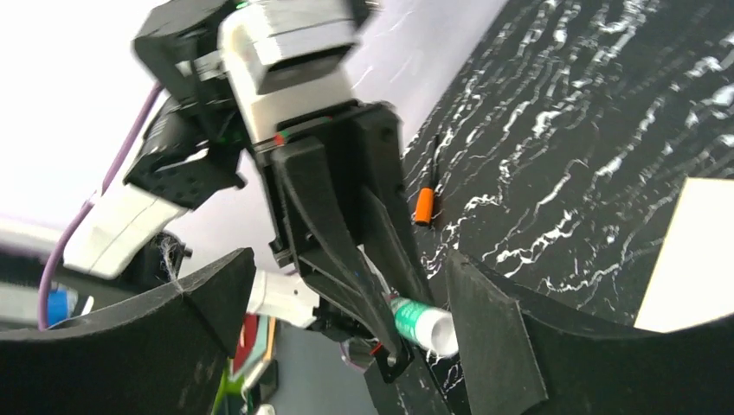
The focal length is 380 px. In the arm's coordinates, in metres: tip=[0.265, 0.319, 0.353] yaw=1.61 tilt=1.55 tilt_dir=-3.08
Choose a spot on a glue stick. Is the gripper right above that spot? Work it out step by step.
Glue stick: pixel (424, 322)
Going straight down, the gripper lands at: (676, 379)
Gap right in the image ≈ -0.010 m
Gap up in the image ≈ -0.013 m (measured in the arm's xy plane; from this camera angle, the point appears above the landing spot)
Image right, in the arm's axes = (cos(yaw), sin(yaw)) = (cos(1.61), sin(1.61)) = (-0.039, 0.999)
Image up, in the arm's axes = (-sin(yaw), cos(yaw)) = (-0.999, -0.039)
Move = gap right * image right + gap up * image up = -0.010 * (-0.039, 0.999) + (-0.013) * (-0.999, -0.039) = (0.013, -0.009) m
Target = tip + move = (0.265, 0.319) + (0.013, -0.009) = (0.278, 0.310) m
Length of the move = sqrt(0.013^2 + (-0.009)^2) = 0.016 m
Lined up (within 0.02 m)? 0.016 < 0.02, so yes
